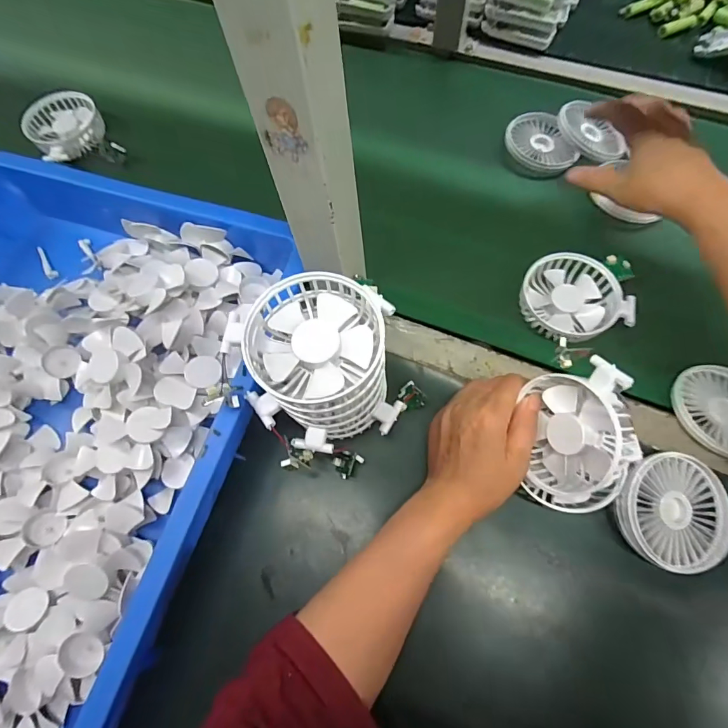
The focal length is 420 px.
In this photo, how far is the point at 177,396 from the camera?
361mm

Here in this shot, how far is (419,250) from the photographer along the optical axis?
48.0 cm

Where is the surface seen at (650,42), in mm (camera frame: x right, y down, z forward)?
(373, -420, 544)

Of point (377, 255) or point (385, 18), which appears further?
point (385, 18)

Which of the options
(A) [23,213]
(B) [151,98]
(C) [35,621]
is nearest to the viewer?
(C) [35,621]

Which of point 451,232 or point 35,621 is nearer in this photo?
point 35,621

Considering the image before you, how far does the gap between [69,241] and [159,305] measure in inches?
8.61

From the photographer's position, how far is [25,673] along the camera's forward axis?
31.3 cm

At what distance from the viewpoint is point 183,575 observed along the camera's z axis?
349 mm

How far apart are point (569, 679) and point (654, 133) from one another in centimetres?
47.2

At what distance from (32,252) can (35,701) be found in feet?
1.422

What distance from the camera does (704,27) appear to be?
543 mm

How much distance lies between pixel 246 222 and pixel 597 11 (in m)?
0.580

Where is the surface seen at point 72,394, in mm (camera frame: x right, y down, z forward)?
(-284, 29, 406)

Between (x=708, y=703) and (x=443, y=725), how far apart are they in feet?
0.674

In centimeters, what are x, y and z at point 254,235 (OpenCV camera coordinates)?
(-10.8, -12.7, 41.0)

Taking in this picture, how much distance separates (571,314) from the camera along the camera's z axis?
0.406 m

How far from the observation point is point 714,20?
533 mm

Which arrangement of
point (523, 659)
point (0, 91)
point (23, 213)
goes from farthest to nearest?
point (0, 91) > point (23, 213) > point (523, 659)

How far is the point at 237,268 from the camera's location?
0.422 m

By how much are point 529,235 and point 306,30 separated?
0.384 metres

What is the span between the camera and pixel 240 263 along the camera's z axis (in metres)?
0.423
